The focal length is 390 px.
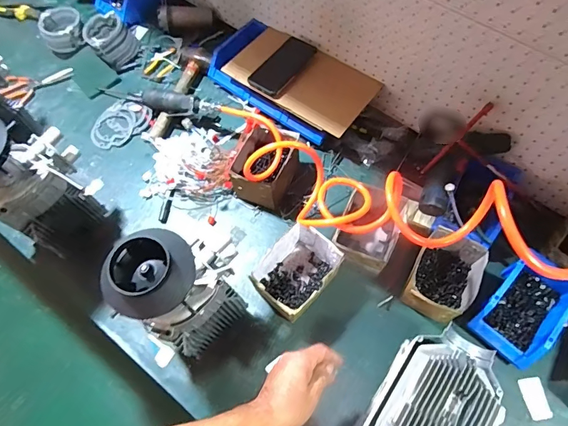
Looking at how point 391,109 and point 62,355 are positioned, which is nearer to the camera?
point 391,109

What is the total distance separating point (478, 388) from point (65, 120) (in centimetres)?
104.9

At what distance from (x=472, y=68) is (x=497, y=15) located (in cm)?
10.5

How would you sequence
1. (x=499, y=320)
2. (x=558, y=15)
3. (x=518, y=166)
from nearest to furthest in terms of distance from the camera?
(x=558, y=15) < (x=499, y=320) < (x=518, y=166)

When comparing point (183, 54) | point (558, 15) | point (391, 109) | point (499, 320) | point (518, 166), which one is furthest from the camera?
point (183, 54)

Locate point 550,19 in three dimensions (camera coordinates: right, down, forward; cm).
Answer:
(38.5, -28.0, 54.2)

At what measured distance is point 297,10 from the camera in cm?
87.7

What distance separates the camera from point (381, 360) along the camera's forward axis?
705 mm

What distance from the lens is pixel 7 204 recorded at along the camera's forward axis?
0.634 m

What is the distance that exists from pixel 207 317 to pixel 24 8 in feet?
3.718

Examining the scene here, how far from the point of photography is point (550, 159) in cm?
71.1

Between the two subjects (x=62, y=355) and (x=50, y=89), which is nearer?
(x=50, y=89)

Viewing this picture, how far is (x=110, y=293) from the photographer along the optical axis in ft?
1.452

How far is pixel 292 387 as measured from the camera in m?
0.491

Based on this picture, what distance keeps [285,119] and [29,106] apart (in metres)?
0.655

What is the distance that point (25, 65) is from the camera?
3.640 ft

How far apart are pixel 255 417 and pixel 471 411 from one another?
0.930ft

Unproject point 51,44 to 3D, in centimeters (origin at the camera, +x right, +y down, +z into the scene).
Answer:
(-59.5, -43.4, 103.2)

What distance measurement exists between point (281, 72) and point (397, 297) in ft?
1.786

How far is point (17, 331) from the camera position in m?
1.461

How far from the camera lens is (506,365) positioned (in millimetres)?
685

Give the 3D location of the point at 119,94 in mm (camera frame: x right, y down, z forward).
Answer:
(-418, -302, 1017)

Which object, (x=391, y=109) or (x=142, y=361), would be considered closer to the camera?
(x=142, y=361)
